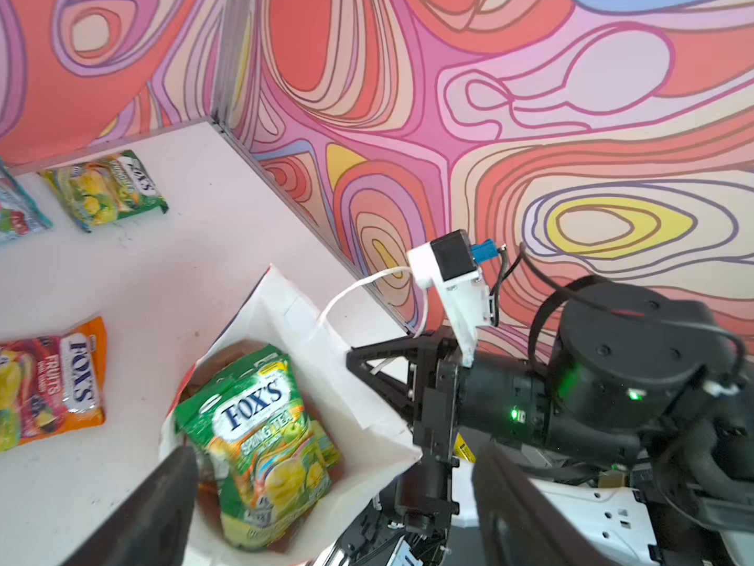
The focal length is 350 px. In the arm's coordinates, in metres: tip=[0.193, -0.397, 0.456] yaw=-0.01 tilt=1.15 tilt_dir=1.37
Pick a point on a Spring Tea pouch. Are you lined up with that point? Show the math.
Spring Tea pouch: pixel (247, 419)
Where the gripper would land if it went straight down: (178, 535)
Offset right in the image ≈ 0.030 m
Offset up in the image ≈ 0.082 m
Image right, in the arm's axes = (cos(yaw), sin(yaw)) = (cos(-0.01), sin(-0.01)) = (1.000, -0.010)
Image up, in the arm's axes = (-sin(yaw), cos(yaw)) = (0.010, 1.000)
Move = offset right × image right + offset up × image up = 0.030 × (1.000, -0.010) + 0.082 × (0.010, 1.000) = (0.031, 0.082) m
New position = tip + move = (0.193, -0.397) + (0.031, 0.082) = (0.224, -0.315) m
Length of the move = √(0.031² + 0.082²) = 0.088 m
Lined up (within 0.02 m)? 0.088 ≥ 0.02, so no
